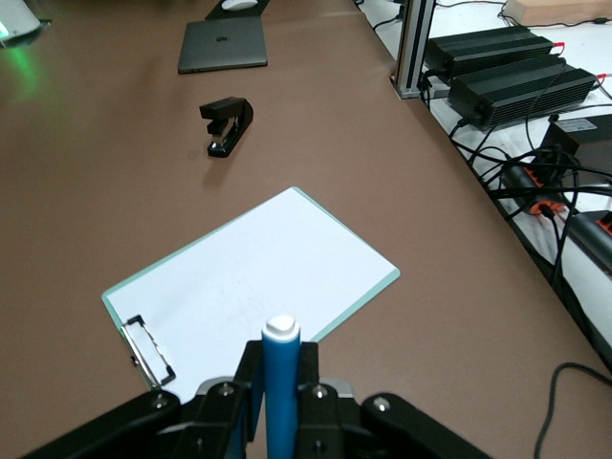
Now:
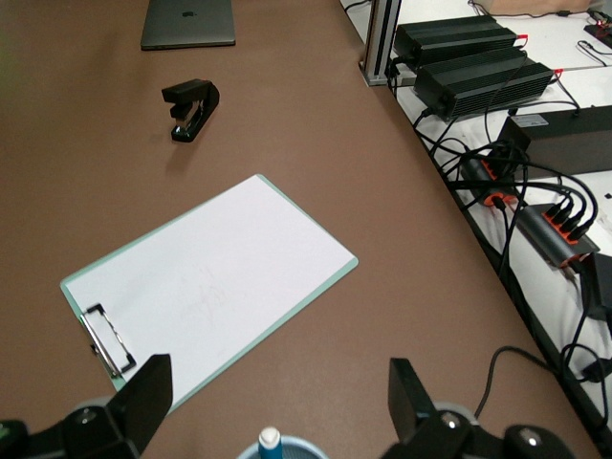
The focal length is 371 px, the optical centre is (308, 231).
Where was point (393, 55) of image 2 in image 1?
[424, 69]
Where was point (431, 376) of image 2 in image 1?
[486, 393]
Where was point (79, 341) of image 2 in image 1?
[120, 353]
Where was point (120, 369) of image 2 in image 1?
[159, 381]
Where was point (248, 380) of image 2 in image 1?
hidden
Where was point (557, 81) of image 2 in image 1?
[600, 87]
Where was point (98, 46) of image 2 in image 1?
[138, 72]
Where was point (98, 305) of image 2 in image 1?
[138, 317]
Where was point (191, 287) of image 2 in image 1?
[230, 299]
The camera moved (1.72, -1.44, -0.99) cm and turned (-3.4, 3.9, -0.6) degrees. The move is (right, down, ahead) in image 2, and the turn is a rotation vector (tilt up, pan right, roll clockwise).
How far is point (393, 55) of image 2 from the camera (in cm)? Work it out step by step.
In image 1: (424, 69)
Lens distortion: small
With the camera's turn undone = (424, 69) rotated by (3.4, -3.9, 0.6) degrees = (401, 47)
Parallax in x = 401 - 393 = 8 px, too small to triangulate
Depth: about 84.4 cm
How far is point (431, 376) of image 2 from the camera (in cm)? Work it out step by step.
In image 1: (486, 393)
Lens distortion: small
With the camera's turn undone = (486, 393) rotated by (3.4, -3.9, 0.6) degrees = (451, 365)
Parallax in x = 451 - 431 = 20 px
Pixels from centre = 451 - 308 = 143 px
Depth = (focal length * move right - pixels from centre * move ahead) / parallax = (371 * 1.72 - 143 * (-0.99)) / 20 = (638.12 - (-141.57)) / 20 = 779.69 / 20 = 39.0 cm
